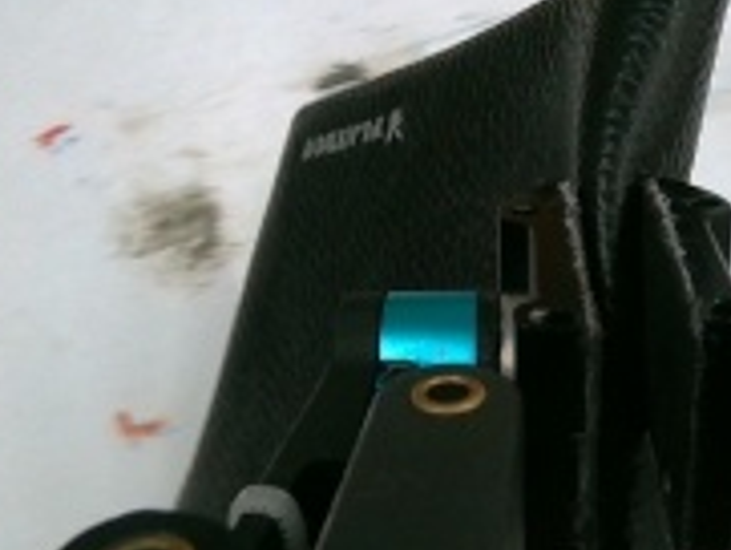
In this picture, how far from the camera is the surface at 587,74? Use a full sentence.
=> The estimated depth of the surface at 587,74 from the camera is 0.131 m.
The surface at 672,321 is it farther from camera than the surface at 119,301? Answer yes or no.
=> No
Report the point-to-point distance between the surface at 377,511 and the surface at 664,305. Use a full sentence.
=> Going straight from the surface at 377,511 to the surface at 664,305 covers 0.049 m.
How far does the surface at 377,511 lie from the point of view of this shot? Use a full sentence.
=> From the viewpoint of this photo, the surface at 377,511 is 0.064 m away.
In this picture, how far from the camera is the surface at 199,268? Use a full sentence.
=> From the look of it, the surface at 199,268 is 0.222 m from the camera.
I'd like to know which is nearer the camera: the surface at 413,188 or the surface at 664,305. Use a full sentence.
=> Measured from the camera, the closer of the surface at 413,188 and the surface at 664,305 is the surface at 664,305.
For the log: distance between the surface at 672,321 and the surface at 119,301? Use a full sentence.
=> A straight line from the surface at 672,321 to the surface at 119,301 would be 0.154 m long.
